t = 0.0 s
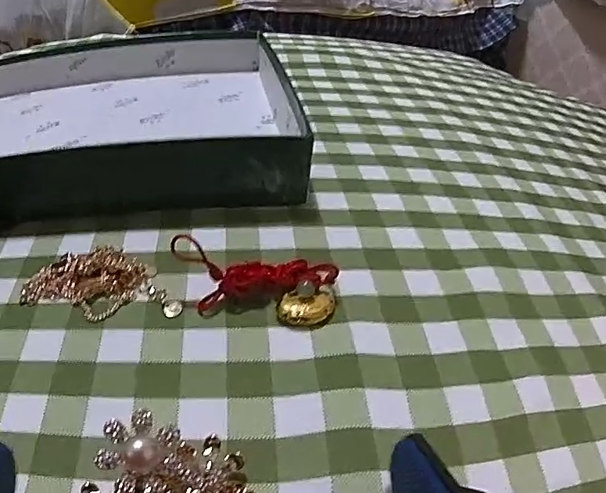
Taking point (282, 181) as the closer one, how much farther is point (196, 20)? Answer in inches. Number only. 16.7
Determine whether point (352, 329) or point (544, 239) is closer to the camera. point (352, 329)
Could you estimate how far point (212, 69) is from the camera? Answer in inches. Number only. 14.7
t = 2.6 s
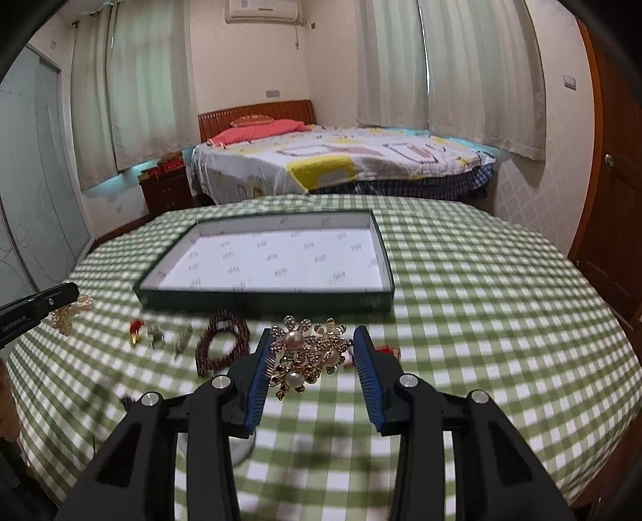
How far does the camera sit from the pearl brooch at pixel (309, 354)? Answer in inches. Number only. 4.4
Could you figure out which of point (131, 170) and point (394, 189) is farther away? point (131, 170)
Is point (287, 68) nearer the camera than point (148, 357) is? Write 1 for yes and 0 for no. 0
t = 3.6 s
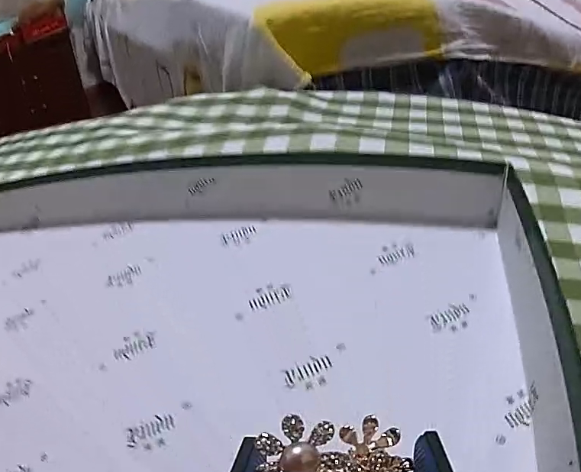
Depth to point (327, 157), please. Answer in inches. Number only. 8.7
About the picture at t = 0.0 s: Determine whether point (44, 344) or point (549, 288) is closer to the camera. point (44, 344)
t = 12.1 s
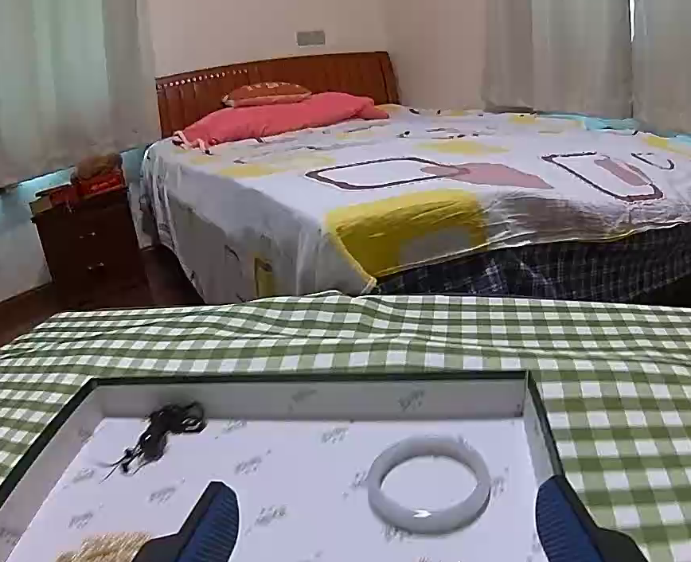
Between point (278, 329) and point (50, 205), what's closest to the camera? point (278, 329)
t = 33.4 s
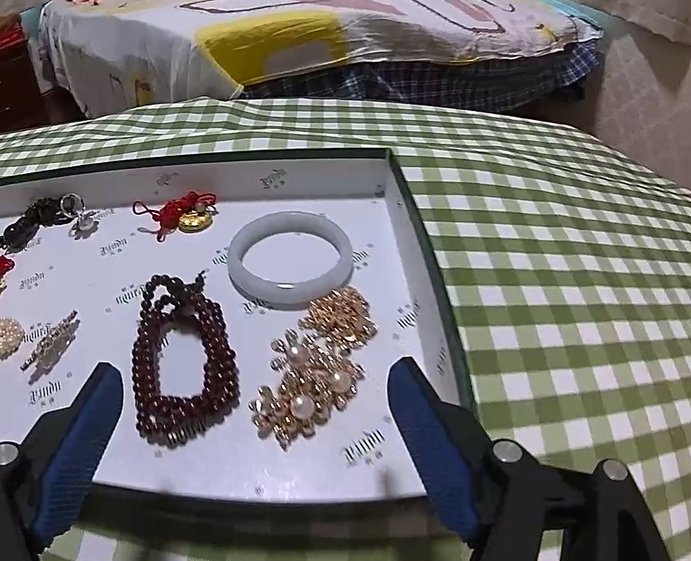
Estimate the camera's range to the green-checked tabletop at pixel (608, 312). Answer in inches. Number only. 8.6
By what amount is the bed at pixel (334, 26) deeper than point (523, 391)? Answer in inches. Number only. 12.8
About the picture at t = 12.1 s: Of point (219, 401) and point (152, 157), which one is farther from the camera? point (152, 157)
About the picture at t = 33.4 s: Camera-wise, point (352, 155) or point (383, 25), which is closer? point (352, 155)
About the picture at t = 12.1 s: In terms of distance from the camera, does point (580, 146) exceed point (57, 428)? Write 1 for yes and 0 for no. 1
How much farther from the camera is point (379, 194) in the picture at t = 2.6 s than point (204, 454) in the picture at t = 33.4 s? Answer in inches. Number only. 25.5
